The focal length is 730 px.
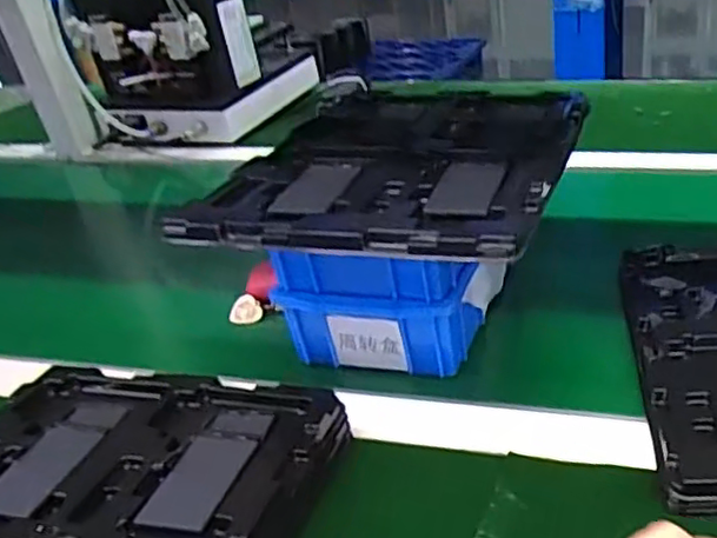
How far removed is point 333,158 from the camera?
53.1 cm

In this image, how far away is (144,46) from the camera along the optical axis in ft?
3.340

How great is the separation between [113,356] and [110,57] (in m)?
0.487

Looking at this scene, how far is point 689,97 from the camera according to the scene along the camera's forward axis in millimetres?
961

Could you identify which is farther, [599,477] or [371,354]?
[371,354]

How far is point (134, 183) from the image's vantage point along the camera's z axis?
1.100 meters

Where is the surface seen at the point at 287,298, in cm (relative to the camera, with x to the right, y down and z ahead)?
(-4.5, 2.1, 52.4)

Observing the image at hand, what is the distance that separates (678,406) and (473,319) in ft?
0.572

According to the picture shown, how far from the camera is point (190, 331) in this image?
4.265ft

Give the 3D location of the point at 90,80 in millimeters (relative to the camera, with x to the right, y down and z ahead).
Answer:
(-321, -229, 1022)

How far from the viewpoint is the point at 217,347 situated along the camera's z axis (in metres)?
1.340

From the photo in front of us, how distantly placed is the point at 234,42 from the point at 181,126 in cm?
12.7

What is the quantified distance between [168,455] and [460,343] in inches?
7.75

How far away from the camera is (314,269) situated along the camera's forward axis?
506mm

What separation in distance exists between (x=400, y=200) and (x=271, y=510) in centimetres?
19.3

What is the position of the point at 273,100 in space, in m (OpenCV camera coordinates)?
(-0.110, -0.233, 1.099)

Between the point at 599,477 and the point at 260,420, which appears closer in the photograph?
the point at 599,477

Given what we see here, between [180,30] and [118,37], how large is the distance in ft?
0.312

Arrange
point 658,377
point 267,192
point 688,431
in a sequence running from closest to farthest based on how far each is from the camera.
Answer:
point 688,431, point 658,377, point 267,192

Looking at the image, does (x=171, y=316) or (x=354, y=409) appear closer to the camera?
(x=354, y=409)

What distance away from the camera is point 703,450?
368mm

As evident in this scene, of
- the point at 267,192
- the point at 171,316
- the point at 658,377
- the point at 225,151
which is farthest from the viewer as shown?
the point at 171,316

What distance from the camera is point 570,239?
0.609 meters
